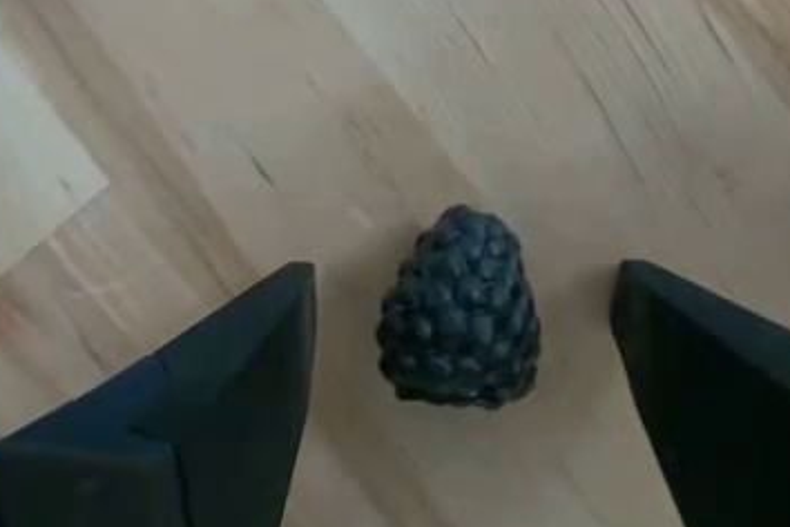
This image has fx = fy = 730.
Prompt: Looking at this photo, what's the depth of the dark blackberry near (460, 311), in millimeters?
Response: 95 mm

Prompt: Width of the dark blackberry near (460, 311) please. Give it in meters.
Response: 0.021 m

